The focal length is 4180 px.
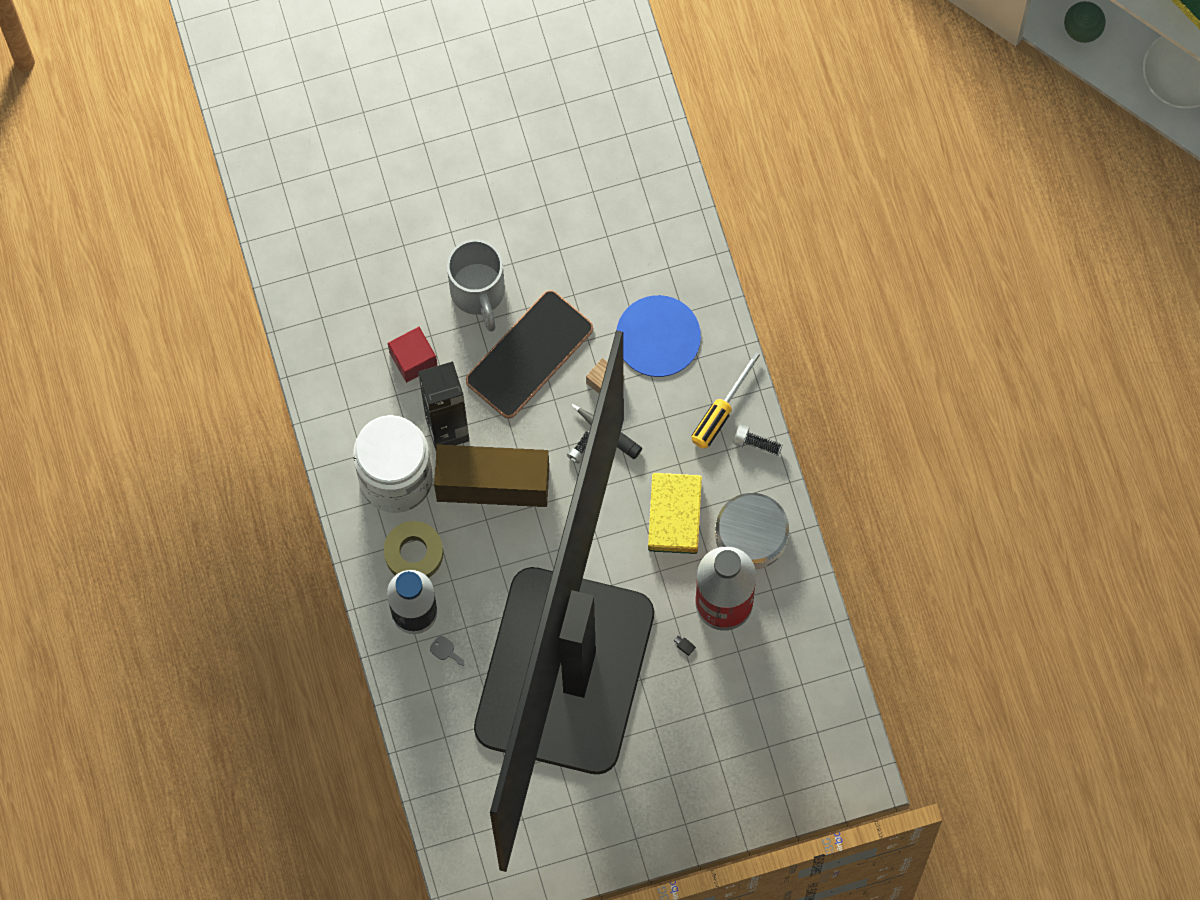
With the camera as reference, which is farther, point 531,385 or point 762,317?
point 762,317

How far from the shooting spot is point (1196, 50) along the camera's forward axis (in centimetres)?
543.2

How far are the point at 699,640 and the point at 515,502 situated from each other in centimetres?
26.8

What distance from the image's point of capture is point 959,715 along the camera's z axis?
216.81 inches

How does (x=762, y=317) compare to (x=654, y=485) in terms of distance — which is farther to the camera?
(x=762, y=317)

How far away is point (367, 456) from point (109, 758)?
92.3 centimetres

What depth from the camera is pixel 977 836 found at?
17.920ft

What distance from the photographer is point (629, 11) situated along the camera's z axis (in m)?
5.043

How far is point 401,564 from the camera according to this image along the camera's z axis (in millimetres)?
4835

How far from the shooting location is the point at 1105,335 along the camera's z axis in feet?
18.540

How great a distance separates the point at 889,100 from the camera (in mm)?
5747

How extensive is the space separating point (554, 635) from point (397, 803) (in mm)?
1052

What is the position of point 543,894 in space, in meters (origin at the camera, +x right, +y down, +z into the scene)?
(-0.064, 0.504, 4.746)

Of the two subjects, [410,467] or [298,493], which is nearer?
[410,467]

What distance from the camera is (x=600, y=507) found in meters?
4.711

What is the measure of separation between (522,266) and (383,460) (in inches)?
13.36

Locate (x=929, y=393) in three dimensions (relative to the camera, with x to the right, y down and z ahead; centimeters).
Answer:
(44.4, -7.6, 563.0)
